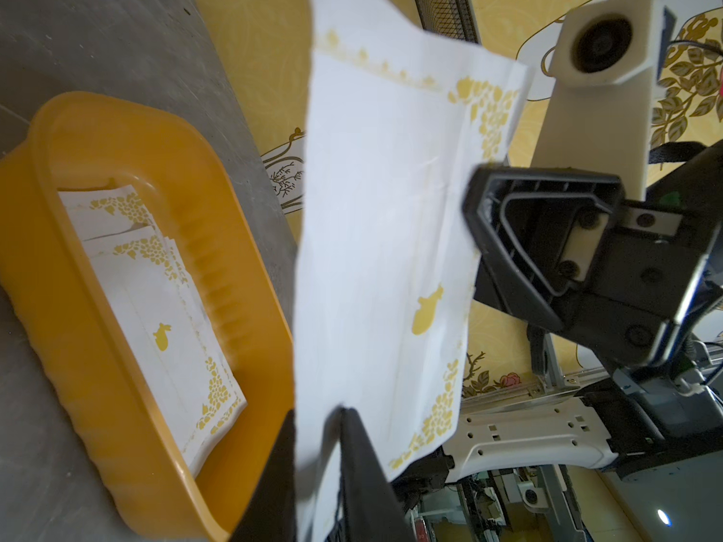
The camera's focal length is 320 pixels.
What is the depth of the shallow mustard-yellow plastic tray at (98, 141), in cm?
20.6
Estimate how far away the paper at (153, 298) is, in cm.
21.5
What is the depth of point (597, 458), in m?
0.354
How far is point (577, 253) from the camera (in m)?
0.129
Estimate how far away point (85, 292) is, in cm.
13.3
